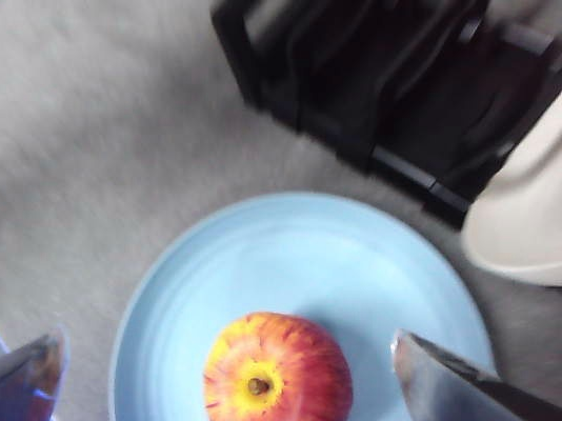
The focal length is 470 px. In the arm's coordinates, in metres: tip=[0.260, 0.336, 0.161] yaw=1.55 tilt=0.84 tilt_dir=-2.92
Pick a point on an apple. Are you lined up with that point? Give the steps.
Apple: pixel (278, 386)
Spot straight below the gripper: (277, 386)
Error right in the image ≈ 0.001 m
Error up in the image ≈ 0.000 m
Image right, in the arm's axes = (cos(yaw), sin(yaw)) = (cos(1.55), sin(1.55)) = (0.021, 1.000)
Image up, in the arm's axes = (-sin(yaw), cos(yaw)) = (-1.000, 0.021)
Move = error right · image right + error up · image up = 0.001 · (0.021, 1.000) + 0.000 · (-1.000, 0.021) = (0.000, 0.001) m
New position = tip + move = (0.260, 0.336) + (0.000, 0.001) = (0.260, 0.337) m
Distance to move = √(0.000² + 0.001²) = 0.001 m
Lined up (within 0.02 m)? 0.001 < 0.02, so yes
